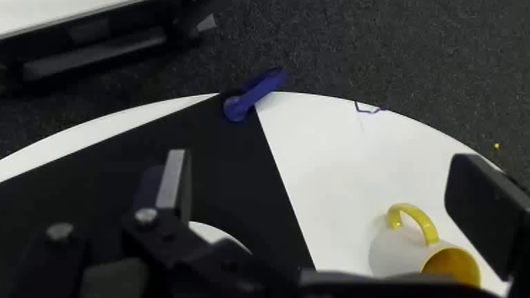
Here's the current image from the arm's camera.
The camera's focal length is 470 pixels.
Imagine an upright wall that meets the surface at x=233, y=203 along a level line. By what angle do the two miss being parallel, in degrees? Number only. 88
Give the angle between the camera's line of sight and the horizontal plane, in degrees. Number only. 70
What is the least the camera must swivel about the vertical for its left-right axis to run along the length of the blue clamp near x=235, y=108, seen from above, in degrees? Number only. 42
